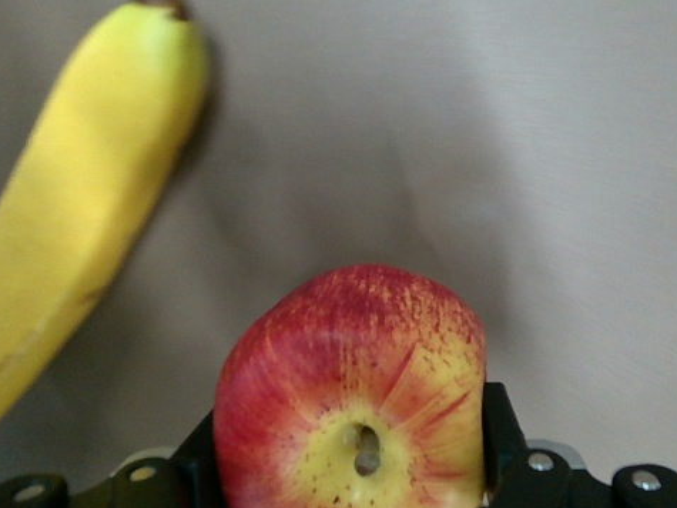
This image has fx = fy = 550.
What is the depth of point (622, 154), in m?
0.192
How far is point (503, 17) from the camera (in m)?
0.188
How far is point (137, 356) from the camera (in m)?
0.214
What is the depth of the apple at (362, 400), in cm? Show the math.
Actual size: about 6.1 cm
Edges: (215, 400), (481, 400)
Apparent size = 481 - 215 = 266 px
Distance = focal length * actual size / apparent size = 550 * 6.1 / 266 = 12.6 cm
